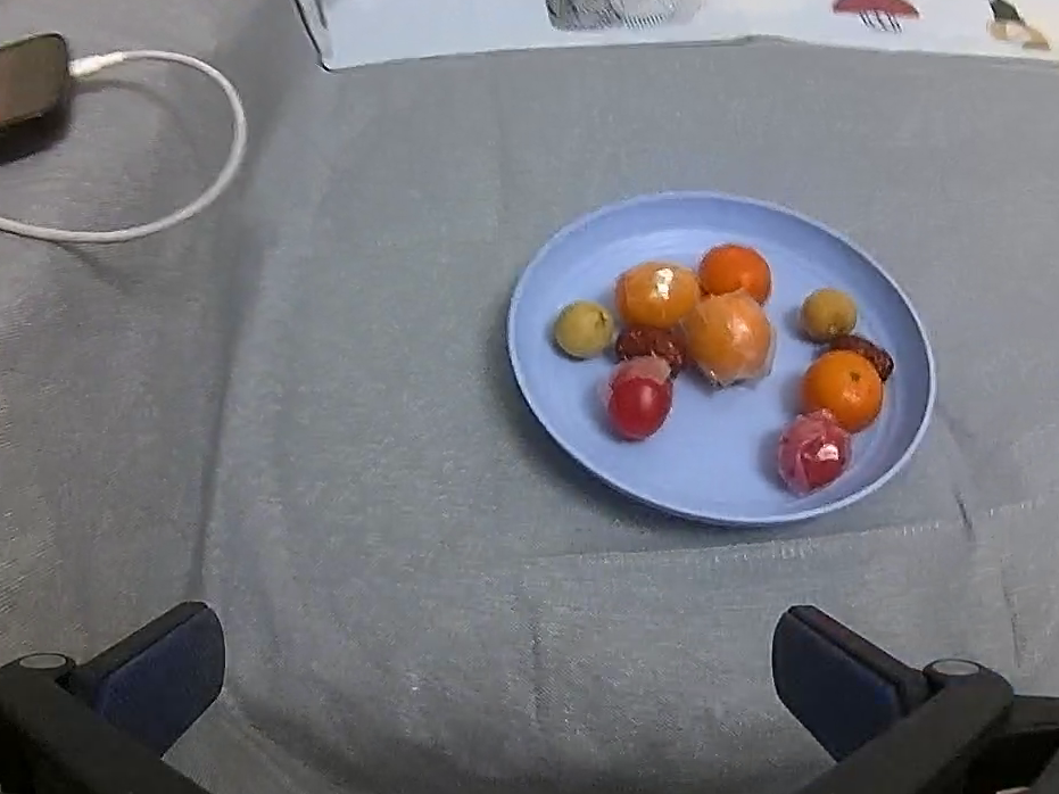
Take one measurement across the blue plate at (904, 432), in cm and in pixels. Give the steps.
Physical size: about 20.0 cm
Edges: (514, 285), (923, 434)
Size in the image = sqrt((923 - 514)^2 + (434 - 285)^2) = 435 px
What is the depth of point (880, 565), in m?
0.324
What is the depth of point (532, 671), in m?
0.313
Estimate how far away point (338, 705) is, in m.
0.309
